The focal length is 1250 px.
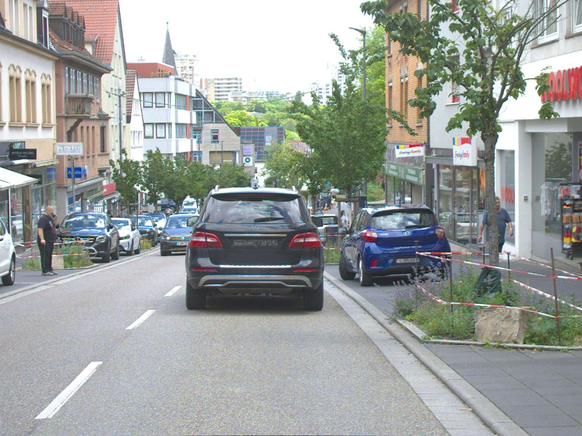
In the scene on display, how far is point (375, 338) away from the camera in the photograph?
13800 mm

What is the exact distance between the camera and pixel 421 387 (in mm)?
10359

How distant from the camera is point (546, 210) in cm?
2921

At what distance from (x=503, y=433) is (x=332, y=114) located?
90.6ft

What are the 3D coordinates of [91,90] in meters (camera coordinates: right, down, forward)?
(-10.71, -6.82, 66.74)

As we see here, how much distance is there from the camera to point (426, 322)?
15.1 metres

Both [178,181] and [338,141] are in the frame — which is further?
[178,181]

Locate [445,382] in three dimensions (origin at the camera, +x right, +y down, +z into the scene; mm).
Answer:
(1305, 1380, 10526)

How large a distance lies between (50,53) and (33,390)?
46.0 meters

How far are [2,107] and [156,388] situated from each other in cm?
3609

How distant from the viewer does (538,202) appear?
29.2m

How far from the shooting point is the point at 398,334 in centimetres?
1449

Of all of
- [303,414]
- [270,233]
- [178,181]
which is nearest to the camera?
[303,414]

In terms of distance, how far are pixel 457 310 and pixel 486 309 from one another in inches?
25.9

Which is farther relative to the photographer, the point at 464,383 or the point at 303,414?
the point at 464,383

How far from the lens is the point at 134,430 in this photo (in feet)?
27.1

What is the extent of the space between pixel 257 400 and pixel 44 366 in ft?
9.49

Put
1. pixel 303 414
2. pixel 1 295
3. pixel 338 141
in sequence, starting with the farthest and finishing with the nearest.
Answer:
1. pixel 338 141
2. pixel 1 295
3. pixel 303 414

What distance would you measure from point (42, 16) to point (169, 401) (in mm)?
45492

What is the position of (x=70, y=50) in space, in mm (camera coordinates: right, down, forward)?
(-10660, -8018, 59902)

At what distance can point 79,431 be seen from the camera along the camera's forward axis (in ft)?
26.6

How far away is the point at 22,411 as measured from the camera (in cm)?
910

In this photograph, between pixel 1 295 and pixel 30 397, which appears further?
pixel 1 295
